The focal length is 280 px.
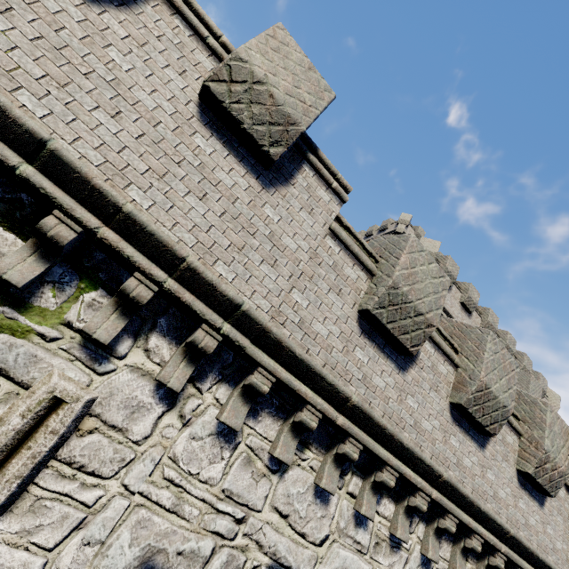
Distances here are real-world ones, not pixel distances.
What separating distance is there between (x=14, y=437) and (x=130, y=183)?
2854mm

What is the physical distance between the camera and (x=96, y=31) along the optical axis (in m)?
3.42

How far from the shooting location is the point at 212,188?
3863 mm

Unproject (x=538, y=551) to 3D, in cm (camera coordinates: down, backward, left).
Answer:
(614, -654, -583)

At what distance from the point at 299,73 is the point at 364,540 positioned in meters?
7.67

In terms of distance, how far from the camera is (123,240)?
330cm

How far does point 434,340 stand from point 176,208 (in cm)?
538

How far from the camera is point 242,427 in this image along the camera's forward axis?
4.06m

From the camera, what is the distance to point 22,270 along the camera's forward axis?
2957mm

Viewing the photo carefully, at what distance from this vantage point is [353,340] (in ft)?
15.6

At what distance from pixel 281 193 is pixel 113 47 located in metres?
2.71

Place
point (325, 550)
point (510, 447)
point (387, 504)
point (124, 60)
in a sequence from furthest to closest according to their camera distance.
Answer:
point (510, 447) > point (387, 504) > point (325, 550) > point (124, 60)

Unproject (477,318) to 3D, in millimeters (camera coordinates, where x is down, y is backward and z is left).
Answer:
(2611, -21703, -14751)

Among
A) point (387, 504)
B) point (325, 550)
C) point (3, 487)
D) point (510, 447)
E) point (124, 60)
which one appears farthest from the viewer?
point (510, 447)

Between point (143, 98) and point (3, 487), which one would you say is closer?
point (3, 487)

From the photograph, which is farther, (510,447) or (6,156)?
(510,447)

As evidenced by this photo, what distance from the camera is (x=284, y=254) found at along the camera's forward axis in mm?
4285

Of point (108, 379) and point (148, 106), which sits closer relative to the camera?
point (108, 379)

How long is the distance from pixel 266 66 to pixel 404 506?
762 centimetres

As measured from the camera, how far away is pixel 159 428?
351cm

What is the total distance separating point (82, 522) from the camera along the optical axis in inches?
118

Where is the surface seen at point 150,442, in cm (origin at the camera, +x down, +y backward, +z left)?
(190, -343, 161)

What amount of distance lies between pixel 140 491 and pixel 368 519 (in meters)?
3.89
